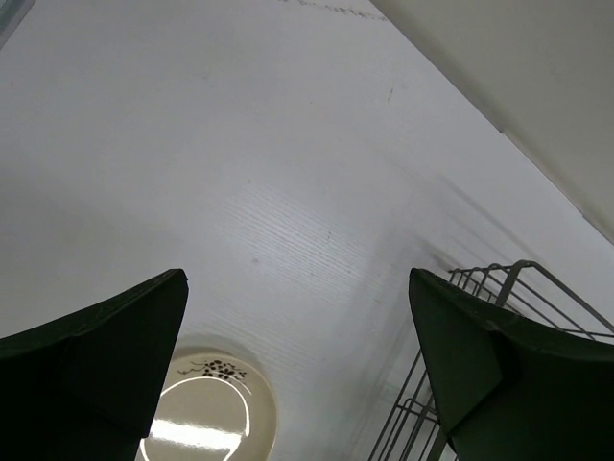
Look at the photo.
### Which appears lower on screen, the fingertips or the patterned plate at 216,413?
The patterned plate at 216,413.

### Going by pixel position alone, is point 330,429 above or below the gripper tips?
Below.

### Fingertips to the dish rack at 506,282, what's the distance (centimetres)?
28 centimetres.

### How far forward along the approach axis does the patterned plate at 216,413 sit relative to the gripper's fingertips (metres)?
0.01 metres.

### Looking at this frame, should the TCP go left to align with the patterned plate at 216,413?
Yes.

